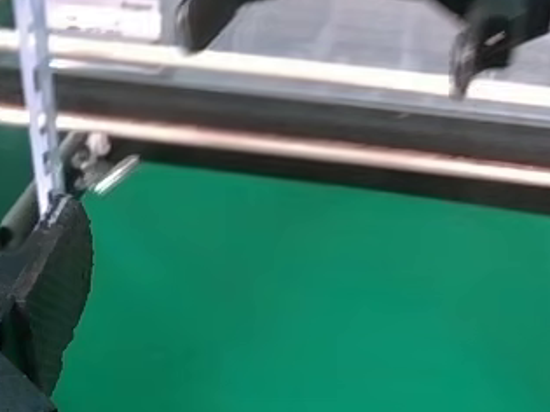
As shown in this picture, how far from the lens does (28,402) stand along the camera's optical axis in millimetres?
99

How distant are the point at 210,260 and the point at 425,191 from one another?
0.393 metres

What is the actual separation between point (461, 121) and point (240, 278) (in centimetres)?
43.0

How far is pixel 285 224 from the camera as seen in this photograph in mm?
787

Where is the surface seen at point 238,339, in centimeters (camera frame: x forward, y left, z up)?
(65.8, 3.1, -11.4)

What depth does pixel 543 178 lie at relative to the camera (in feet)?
3.174

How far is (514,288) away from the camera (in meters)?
0.722

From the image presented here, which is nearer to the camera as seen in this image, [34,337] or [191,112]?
[34,337]

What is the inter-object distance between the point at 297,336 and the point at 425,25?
2.403 ft

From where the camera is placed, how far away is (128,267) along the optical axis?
0.721 m

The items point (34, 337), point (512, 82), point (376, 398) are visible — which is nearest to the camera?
point (34, 337)

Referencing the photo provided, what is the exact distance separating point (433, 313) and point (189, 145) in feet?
1.631

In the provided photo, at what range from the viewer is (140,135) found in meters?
1.053

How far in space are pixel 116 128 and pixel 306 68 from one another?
279 mm

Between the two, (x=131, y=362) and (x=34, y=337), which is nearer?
(x=34, y=337)

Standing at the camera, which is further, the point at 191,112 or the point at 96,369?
the point at 191,112

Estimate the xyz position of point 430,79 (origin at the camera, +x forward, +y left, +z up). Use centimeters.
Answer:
(94.6, -19.6, 15.9)

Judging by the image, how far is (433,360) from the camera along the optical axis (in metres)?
0.649

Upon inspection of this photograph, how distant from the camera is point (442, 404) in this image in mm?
611

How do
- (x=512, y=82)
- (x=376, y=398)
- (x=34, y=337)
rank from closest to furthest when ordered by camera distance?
(x=34, y=337) → (x=376, y=398) → (x=512, y=82)

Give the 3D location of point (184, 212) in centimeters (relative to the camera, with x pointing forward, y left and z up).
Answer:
(79.2, 9.3, -0.6)

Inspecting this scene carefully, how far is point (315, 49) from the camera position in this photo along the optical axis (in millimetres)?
1128

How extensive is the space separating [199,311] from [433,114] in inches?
18.56
